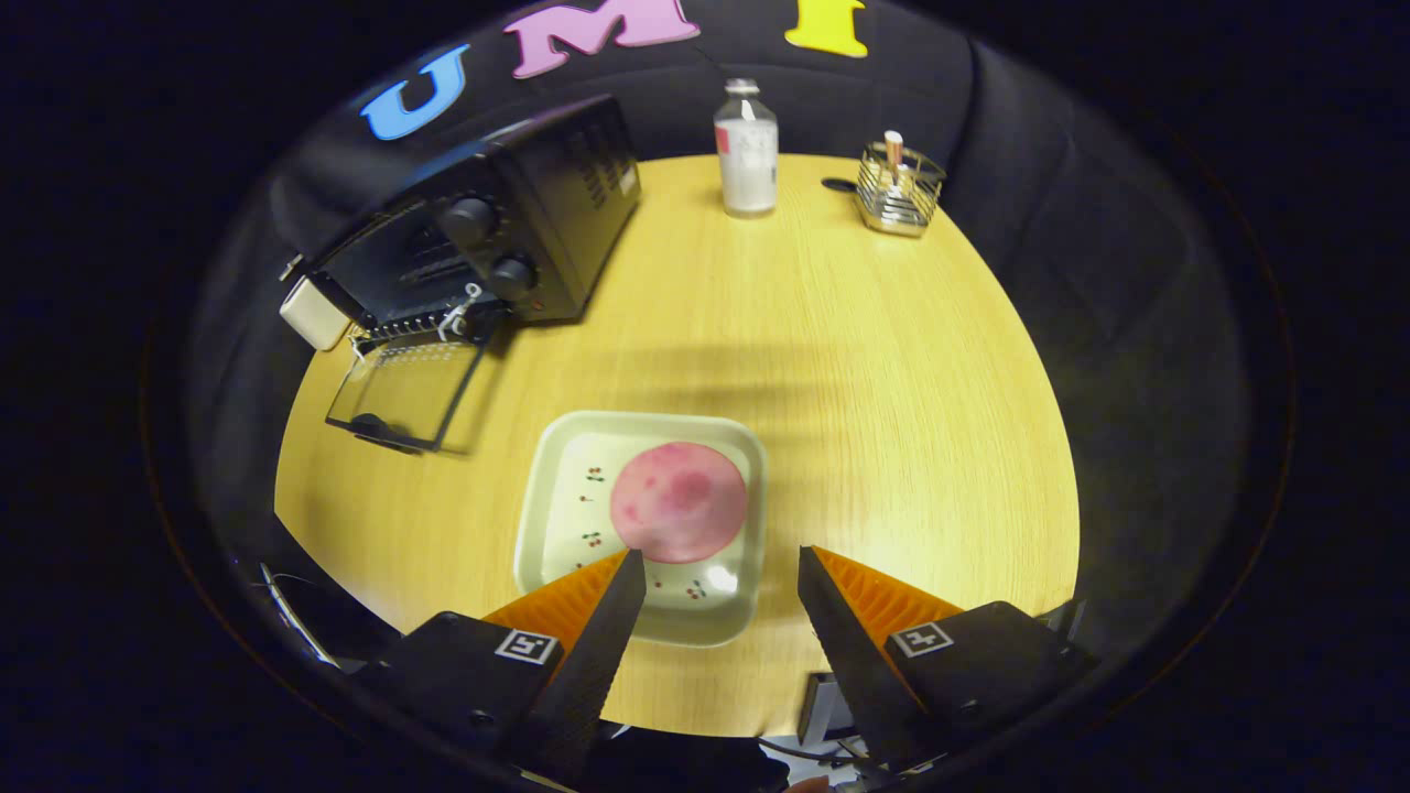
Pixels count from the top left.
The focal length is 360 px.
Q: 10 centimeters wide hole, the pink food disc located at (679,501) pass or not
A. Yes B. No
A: A. Yes
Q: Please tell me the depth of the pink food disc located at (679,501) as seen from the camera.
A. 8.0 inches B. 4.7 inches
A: A. 8.0 inches
